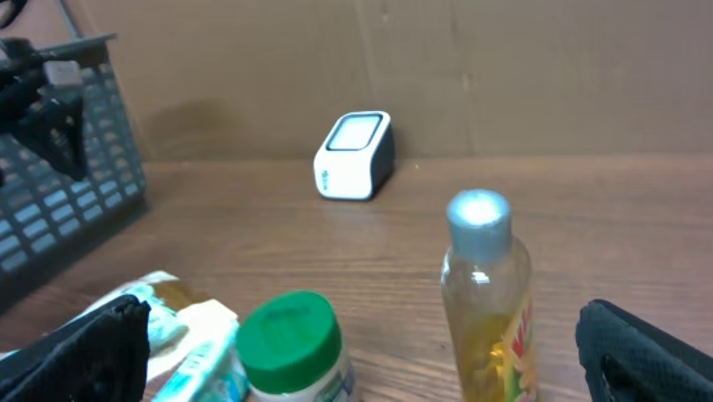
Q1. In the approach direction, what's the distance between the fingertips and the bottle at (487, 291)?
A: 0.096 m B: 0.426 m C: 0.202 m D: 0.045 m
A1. A

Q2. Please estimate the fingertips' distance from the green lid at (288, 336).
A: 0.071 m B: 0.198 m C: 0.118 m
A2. B

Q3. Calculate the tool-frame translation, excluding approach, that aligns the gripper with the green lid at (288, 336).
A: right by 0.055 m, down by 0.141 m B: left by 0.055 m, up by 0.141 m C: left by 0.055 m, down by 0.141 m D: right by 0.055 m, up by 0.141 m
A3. C

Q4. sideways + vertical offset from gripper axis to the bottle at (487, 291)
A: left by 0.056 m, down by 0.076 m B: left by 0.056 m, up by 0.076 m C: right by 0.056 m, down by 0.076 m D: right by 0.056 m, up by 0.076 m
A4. C

